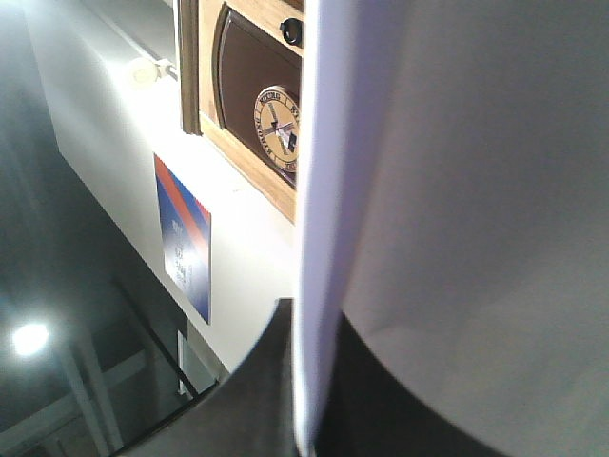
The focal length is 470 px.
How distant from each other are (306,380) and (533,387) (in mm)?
314

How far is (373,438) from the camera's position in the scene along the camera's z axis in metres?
0.062

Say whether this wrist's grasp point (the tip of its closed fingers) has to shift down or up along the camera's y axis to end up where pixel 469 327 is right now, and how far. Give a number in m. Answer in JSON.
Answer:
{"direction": "down", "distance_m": 0.044}

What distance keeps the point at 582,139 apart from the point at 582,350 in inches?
5.62

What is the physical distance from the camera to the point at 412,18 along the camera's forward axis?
266mm

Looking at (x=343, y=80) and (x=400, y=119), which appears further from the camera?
(x=400, y=119)

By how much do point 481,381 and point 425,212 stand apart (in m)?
0.142

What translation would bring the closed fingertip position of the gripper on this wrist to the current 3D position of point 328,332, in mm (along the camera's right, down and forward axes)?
(5, -6, -23)

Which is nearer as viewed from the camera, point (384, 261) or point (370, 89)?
point (370, 89)

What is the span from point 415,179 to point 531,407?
0.688ft

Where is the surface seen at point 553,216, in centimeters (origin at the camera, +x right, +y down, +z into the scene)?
(15.3, 0.0, 29.1)

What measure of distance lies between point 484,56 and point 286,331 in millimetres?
244

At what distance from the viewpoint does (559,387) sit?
13.57 inches

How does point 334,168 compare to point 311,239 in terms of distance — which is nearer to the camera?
point 311,239

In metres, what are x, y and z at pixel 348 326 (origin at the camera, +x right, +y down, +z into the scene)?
(0.009, 0.023, 0.099)

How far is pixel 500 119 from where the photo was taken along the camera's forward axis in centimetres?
28.5

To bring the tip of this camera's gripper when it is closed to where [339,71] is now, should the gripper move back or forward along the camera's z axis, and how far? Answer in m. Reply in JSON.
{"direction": "forward", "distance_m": 0.051}

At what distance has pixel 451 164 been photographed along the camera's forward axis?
0.965 ft

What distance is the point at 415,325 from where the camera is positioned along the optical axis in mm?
324

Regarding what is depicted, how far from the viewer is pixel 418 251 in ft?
1.001

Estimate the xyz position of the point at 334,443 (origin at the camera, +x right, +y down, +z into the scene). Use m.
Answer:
(0.004, 0.032, 0.066)

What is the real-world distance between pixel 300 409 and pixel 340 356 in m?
0.012

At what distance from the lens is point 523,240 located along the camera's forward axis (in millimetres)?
295

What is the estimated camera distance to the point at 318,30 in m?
0.094

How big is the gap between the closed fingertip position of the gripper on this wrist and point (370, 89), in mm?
142

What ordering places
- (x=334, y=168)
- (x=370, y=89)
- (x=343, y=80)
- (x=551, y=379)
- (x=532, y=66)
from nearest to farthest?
(x=334, y=168)
(x=343, y=80)
(x=370, y=89)
(x=532, y=66)
(x=551, y=379)

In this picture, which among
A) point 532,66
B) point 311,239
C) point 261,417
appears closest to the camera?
point 261,417
